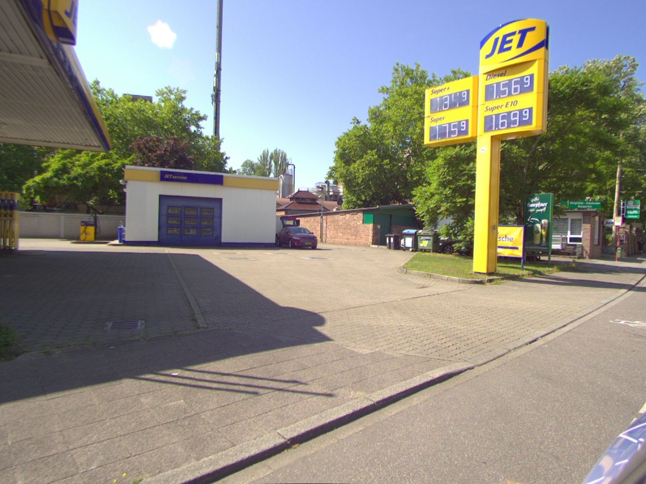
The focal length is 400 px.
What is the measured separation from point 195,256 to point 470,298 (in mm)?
12159

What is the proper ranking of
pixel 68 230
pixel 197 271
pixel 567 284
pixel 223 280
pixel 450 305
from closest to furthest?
pixel 450 305, pixel 223 280, pixel 197 271, pixel 567 284, pixel 68 230

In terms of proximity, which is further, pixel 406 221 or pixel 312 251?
pixel 406 221

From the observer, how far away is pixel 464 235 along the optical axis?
766 inches

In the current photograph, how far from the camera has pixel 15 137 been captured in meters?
17.5

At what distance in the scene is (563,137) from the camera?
73.9ft

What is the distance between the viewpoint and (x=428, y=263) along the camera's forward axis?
52.3 ft

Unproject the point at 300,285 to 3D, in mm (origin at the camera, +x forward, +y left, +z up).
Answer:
(10245, 587, -1072)

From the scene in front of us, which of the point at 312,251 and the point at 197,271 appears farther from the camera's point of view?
the point at 312,251

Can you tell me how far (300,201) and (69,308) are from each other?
50.0m

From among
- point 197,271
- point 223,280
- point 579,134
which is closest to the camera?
point 223,280

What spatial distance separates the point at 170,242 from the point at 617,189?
4308 cm

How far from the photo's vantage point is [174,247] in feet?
74.7

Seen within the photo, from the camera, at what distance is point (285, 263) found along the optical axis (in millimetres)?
16281

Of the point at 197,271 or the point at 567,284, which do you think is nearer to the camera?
the point at 197,271

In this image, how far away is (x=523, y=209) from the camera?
21.5 metres

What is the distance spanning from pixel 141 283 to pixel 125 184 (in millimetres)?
15945

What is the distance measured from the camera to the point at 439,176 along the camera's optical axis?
65.3 feet

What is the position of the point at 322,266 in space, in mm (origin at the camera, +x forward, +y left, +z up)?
(15424, 34, -920)

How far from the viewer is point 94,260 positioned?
13453 millimetres

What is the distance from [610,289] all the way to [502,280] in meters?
3.05

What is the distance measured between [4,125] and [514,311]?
1825cm

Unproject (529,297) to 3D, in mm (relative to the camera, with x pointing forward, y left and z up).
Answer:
(10245, -5181, -1332)
